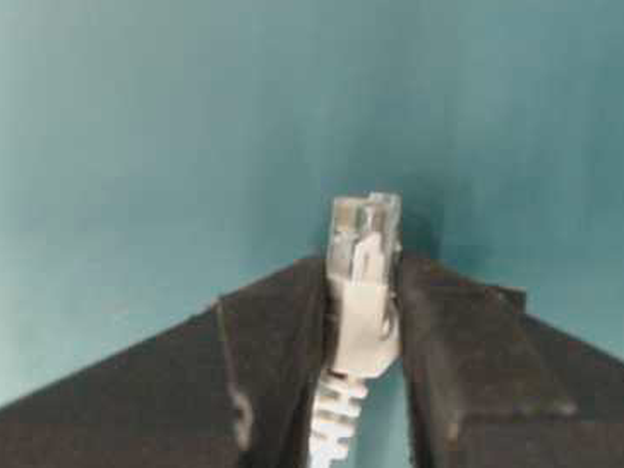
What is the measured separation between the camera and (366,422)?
0.569 feet

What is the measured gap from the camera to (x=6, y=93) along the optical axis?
0.573 feet

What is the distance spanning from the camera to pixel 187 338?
107 mm

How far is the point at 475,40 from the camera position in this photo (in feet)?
0.54

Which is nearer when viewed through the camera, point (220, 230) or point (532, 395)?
point (532, 395)

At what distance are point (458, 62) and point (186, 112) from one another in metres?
0.04

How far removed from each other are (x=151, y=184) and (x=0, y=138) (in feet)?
0.08

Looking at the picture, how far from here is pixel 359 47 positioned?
0.551 ft

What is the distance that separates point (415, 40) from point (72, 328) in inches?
2.74

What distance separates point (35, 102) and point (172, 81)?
0.85 inches

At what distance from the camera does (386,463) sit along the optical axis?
0.561 feet

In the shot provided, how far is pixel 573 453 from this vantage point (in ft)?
0.27

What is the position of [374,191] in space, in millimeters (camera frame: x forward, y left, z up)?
(170, -10, 7)

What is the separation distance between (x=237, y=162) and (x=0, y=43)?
0.04 metres

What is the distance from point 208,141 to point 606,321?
2.62 inches

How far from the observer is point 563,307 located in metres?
0.17

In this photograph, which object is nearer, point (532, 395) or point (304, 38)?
point (532, 395)

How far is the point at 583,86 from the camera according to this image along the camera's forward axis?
164 mm

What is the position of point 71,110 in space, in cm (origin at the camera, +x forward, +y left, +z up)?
(17.4, 3.7, 1.9)

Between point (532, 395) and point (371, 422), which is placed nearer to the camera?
point (532, 395)

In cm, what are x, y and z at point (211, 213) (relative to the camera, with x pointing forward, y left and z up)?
(17.3, 1.5, 0.3)
